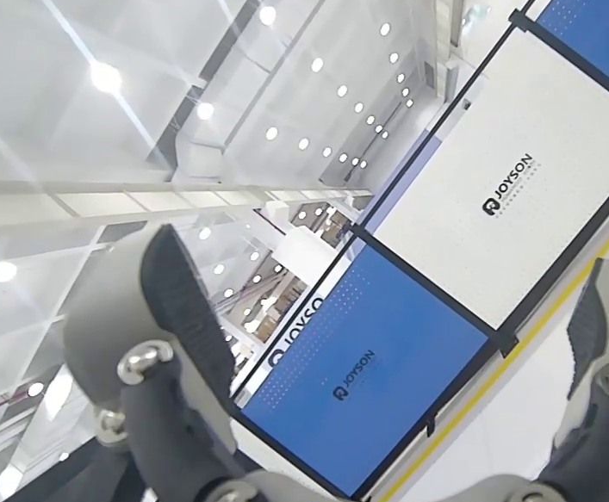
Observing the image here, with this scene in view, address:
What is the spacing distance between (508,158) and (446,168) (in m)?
0.34

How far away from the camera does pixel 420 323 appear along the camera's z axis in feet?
7.74

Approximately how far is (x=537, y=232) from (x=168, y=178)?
11101mm

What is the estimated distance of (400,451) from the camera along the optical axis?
2.52 meters

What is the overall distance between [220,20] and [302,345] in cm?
928.3

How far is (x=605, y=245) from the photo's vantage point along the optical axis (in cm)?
190.0

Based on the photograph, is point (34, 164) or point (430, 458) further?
point (34, 164)

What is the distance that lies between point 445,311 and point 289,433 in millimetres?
1279

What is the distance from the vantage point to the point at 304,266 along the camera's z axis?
12447 mm

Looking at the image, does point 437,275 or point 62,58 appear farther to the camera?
point 62,58

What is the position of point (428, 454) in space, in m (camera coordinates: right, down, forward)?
(0.709, 1.190, 2.320)

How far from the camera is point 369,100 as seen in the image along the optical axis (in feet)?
45.78

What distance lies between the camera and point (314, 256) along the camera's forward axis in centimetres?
1239.1

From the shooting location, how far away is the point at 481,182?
2.14 metres

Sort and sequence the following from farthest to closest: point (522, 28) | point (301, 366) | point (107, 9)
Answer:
point (107, 9), point (301, 366), point (522, 28)

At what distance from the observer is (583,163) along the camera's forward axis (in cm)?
197.1

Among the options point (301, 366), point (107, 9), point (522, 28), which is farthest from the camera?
point (107, 9)

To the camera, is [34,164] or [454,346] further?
[34,164]

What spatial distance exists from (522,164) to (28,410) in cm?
1394.6

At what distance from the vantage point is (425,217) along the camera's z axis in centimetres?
225.9

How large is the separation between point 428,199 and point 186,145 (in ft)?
34.32

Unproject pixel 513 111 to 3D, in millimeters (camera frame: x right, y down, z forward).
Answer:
(1112, -756, 2033)

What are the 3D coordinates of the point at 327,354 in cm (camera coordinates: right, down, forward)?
(14.3, 63.0, 254.2)
